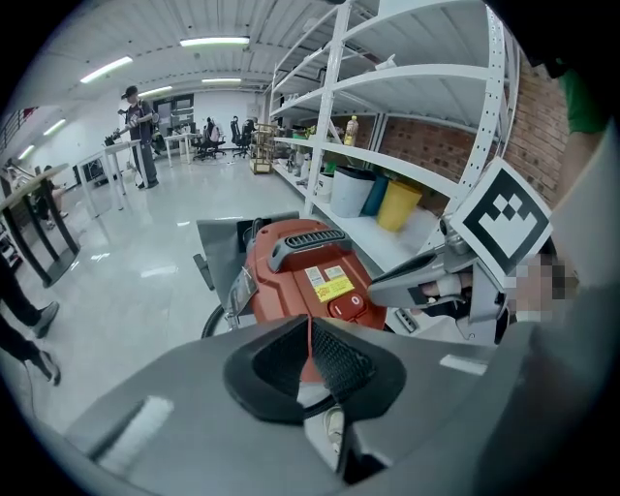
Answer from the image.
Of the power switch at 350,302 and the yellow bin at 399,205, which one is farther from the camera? the yellow bin
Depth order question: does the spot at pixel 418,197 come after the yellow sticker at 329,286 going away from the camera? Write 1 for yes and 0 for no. 1
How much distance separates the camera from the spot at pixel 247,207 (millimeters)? 1255mm
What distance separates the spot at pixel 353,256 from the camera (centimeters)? 25.8cm
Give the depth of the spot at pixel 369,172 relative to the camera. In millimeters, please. 851mm
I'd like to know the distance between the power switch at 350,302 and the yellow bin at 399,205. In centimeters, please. 79.2cm
